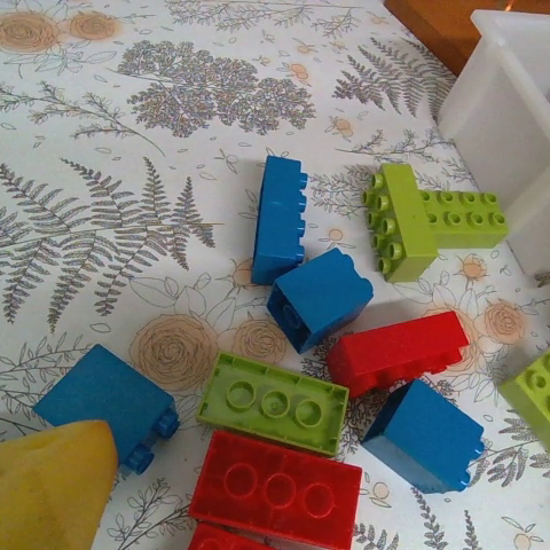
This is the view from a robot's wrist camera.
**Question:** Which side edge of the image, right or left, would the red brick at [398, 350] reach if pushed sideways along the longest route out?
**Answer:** left

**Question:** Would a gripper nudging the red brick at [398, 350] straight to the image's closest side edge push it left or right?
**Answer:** right

